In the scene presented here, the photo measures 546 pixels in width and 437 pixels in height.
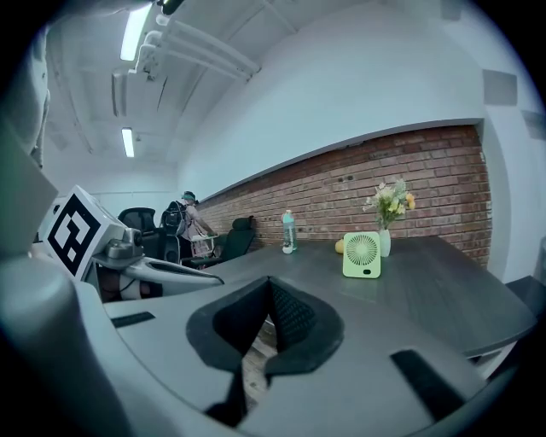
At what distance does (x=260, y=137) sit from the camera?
115.4 centimetres

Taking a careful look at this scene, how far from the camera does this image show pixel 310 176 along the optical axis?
3.312 feet

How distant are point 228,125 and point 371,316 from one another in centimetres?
215.2

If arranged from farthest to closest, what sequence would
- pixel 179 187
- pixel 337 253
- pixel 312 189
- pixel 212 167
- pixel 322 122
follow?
pixel 179 187
pixel 212 167
pixel 312 189
pixel 322 122
pixel 337 253

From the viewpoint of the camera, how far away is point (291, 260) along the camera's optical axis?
0.656m

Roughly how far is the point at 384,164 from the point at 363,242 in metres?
0.638

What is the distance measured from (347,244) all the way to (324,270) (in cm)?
14.6

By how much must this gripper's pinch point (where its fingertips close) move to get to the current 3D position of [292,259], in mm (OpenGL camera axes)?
(116, -185, -562)

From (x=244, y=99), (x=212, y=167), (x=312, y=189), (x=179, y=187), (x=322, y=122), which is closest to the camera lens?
(x=322, y=122)

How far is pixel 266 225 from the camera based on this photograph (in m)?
1.370

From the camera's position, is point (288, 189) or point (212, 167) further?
point (212, 167)

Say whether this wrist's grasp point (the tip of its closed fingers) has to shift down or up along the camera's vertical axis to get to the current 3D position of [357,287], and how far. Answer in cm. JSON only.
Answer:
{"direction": "down", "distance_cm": 17.2}

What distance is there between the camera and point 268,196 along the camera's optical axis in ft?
4.340

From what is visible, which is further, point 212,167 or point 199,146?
point 199,146

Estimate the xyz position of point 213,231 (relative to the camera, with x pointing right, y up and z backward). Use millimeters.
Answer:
(-1074, -297, -2255)

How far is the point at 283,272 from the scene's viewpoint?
529mm

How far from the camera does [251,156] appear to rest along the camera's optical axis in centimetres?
125.8

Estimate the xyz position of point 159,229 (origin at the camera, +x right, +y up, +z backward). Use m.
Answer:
(-0.843, -0.102, -0.791)

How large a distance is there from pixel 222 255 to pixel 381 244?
146.1cm

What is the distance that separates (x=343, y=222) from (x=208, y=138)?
2404 mm

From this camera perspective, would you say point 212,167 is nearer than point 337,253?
No

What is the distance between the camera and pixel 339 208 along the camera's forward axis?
0.882 m

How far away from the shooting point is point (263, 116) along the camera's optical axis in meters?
1.106

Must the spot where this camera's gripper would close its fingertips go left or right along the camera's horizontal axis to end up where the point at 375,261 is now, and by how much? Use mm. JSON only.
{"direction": "right", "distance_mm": 362}

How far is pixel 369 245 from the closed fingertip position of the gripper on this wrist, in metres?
0.456

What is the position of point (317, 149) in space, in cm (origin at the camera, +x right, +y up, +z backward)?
(32.4, 46.5, -82.6)

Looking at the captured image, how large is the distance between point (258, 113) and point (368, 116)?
40.92 inches
